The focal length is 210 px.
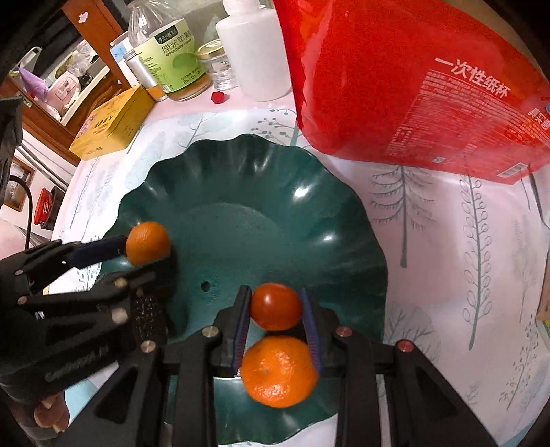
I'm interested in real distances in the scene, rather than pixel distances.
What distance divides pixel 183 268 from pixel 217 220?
0.153ft

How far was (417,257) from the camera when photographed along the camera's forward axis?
12.9 cm

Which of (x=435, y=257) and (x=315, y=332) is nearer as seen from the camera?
(x=315, y=332)

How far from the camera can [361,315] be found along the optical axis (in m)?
0.110

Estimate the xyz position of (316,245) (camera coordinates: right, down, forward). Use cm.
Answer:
(2.7, 0.6, 13.5)

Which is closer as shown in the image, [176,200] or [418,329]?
[418,329]

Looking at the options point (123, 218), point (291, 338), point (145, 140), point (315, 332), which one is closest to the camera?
point (315, 332)

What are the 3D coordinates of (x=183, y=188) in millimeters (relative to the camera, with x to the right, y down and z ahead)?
(-79, -41, 165)

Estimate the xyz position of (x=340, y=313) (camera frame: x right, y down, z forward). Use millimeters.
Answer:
(39, 47, 118)

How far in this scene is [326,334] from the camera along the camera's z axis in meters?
0.077

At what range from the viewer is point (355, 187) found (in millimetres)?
151

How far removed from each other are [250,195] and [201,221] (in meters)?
0.044

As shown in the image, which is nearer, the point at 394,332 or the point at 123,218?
the point at 394,332

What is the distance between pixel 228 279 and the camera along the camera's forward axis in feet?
0.470

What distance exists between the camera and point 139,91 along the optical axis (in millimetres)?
207

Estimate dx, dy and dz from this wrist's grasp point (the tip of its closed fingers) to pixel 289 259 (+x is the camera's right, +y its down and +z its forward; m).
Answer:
(0.008, -0.021, 0.010)

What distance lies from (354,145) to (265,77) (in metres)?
0.120

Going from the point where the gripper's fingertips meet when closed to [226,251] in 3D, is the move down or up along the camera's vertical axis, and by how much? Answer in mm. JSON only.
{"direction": "up", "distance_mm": 25}

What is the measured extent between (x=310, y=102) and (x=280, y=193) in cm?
6.7

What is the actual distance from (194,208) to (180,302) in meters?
0.077

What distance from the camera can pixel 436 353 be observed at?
10.5 centimetres

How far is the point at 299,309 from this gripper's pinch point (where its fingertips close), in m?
0.024

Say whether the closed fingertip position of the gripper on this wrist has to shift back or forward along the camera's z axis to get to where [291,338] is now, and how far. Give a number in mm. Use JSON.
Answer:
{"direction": "back", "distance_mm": 23}

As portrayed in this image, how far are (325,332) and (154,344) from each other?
0.227 ft

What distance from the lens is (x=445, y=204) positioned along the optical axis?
0.437ft

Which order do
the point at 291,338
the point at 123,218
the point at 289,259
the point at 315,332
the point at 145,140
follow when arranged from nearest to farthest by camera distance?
the point at 315,332, the point at 291,338, the point at 289,259, the point at 123,218, the point at 145,140

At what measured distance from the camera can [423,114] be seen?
0.081 meters
